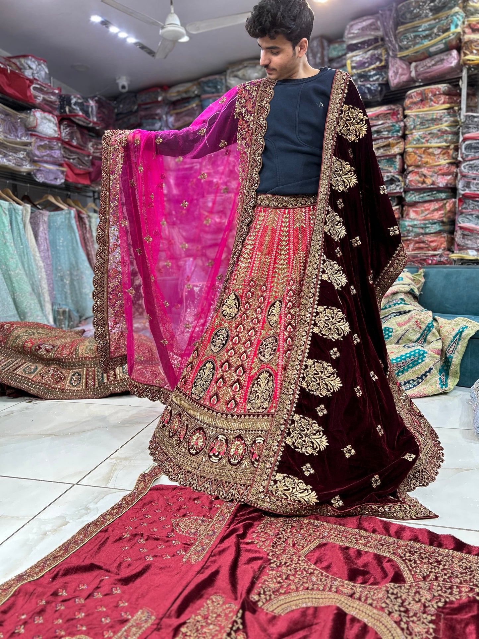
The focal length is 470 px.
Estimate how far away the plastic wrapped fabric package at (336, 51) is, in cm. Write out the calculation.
Edges: (336, 40), (336, 58)
Actual size ≈ 17.4 cm
Apparent size = 58 − 40 = 18 px
Distance from the camera = focal length × actual size / apparent size = 470 × 17.4 / 18 = 454.3 cm
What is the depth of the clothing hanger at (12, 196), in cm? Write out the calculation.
Edges: (4, 188), (23, 205)
Actual size ≈ 23.6 cm
Apparent size = √((23 − 4)² + (205 − 188)²) = 25 px
Distance from the camera = focal length × actual size / apparent size = 470 × 23.6 / 25 = 443.7 cm
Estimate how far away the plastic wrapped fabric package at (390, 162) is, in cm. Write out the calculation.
Edges: (378, 163), (403, 163)
Actual size ≈ 22.6 cm
Apparent size = 403 − 378 = 25 px
Distance from the camera = focal length × actual size / apparent size = 470 × 22.6 / 25 = 424.9 cm
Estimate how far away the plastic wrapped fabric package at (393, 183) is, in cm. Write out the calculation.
Edges: (392, 173), (392, 195)
Actual size ≈ 19.9 cm
Apparent size = 195 − 173 = 22 px
Distance from the camera = focal length × actual size / apparent size = 470 × 19.9 / 22 = 425.1 cm
